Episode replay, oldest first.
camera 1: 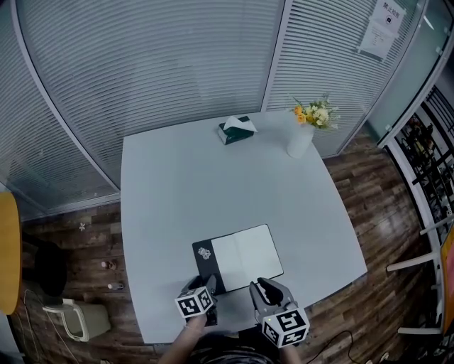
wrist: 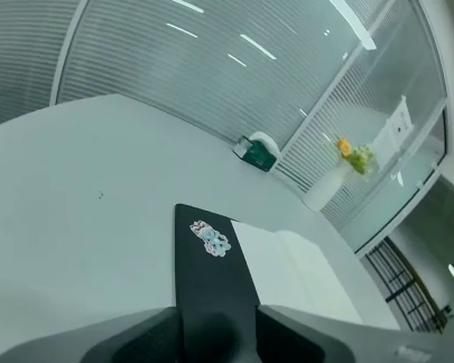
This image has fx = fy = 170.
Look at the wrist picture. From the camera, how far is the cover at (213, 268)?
13.3 centimetres.
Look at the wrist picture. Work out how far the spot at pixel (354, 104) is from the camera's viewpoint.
81.3 centimetres.
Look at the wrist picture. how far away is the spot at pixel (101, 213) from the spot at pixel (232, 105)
71.4 centimetres.
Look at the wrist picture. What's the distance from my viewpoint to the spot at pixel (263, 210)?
33.1 centimetres.
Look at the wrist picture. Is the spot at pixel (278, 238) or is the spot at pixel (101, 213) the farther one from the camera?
The spot at pixel (278, 238).
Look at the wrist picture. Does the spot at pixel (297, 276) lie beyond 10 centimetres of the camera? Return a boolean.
True
